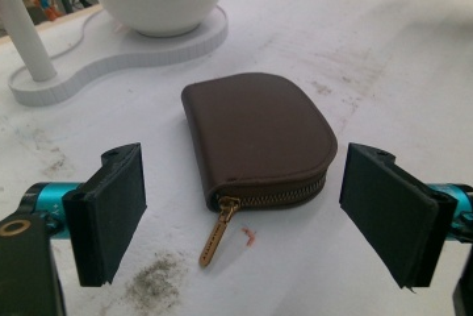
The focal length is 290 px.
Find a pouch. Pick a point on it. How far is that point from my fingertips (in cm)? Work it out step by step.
Where the fingertips would meet: pixel (242, 177), depth ≈ 11.4 cm
Pouch: pixel (266, 144), depth ≈ 17.2 cm
Forward = object depth − fingertip depth = 17.2 − 11.4 = 5.8 cm
Right of the fingertips ≈ 1.9 cm
Down from the fingertips ≈ -1.6 cm
Straight-line distance = √(forward² + right² + down²) = √(5.8² + 1.9² + (-1.6)²) = 6.3 cm
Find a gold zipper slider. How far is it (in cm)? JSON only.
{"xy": [230, 204], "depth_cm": 15.6}
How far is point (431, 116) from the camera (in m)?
0.232
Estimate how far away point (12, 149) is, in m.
0.210
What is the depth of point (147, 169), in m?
0.196
